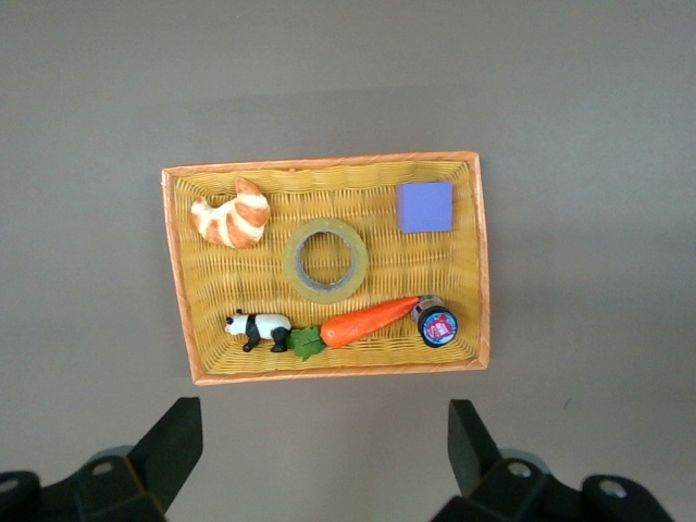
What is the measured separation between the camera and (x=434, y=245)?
0.592 m

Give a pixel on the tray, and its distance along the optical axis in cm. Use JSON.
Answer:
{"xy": [178, 262], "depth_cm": 53.7}

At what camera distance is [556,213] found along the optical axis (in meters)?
0.595

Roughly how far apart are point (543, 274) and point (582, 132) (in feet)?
0.671

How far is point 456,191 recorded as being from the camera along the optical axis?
0.556m

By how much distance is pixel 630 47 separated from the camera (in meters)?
0.565

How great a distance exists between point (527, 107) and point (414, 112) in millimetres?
156

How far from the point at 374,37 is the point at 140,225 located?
411mm

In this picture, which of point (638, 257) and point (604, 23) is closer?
point (604, 23)

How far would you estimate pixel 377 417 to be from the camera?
2.083 feet

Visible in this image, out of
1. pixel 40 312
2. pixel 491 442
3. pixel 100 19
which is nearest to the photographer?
pixel 491 442

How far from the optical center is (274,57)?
56.0 centimetres

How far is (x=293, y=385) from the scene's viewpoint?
626 millimetres

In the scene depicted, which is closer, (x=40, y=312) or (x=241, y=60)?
(x=241, y=60)

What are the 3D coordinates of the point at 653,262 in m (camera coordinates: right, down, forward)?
(0.439, -0.004, 0.607)

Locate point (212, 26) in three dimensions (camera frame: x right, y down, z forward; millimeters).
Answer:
(-184, -316, 553)

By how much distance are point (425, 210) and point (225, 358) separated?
337mm

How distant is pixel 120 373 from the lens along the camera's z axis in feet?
2.029
